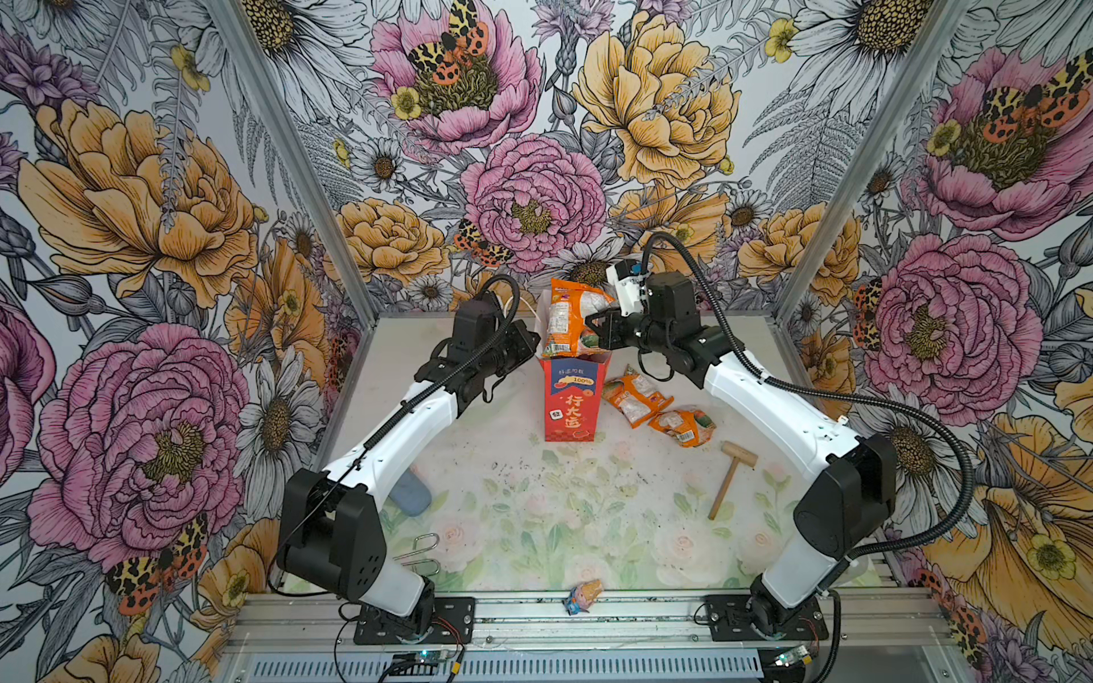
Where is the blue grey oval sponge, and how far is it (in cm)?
(414, 498), 87.9 cm
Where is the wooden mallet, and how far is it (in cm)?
(739, 454), 94.2 cm
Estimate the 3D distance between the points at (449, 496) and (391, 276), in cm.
62.2
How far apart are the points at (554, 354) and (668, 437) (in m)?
0.360
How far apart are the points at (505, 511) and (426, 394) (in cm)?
43.4
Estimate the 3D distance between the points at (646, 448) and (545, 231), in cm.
57.5
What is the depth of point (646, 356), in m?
0.719
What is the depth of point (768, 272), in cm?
117.9
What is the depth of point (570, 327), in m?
0.811
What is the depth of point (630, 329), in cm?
70.2
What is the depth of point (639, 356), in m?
0.731
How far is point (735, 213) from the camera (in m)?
1.042
